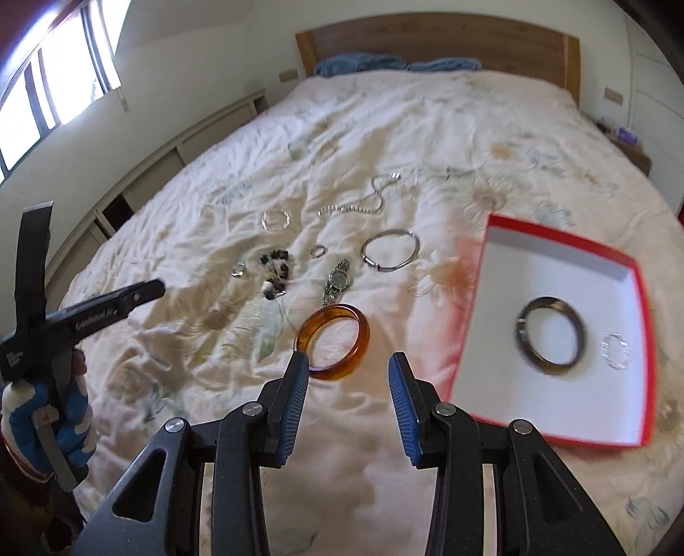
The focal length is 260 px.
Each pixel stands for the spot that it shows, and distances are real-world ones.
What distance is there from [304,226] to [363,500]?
330 millimetres

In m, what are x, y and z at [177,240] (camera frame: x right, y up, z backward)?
(-0.330, 0.098, -0.423)

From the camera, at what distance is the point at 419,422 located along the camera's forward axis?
0.072 m

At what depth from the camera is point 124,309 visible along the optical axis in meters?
0.138

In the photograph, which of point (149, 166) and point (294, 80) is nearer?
point (149, 166)

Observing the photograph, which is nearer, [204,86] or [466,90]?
[466,90]

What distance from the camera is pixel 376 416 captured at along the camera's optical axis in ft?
0.626

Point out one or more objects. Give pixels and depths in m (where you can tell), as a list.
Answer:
- clear ring (616, 350)
- dark bangle (551, 336)
- watch (337, 282): 0.290 m
- amber bangle (332, 341)
- red box (491, 314): 0.219 m
- silver bangle (389, 250)

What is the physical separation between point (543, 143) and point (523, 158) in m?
0.166

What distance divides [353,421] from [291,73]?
2239mm

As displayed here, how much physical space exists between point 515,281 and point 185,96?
1884 millimetres

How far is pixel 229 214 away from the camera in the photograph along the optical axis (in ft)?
1.320

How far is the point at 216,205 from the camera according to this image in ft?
1.404

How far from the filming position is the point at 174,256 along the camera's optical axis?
36.6 centimetres

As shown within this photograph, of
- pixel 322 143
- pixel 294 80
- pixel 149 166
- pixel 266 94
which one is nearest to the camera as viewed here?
pixel 322 143

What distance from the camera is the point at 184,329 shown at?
271mm

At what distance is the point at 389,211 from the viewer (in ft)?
1.131

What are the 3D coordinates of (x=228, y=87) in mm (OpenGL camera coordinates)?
(-862, 1471, -1322)
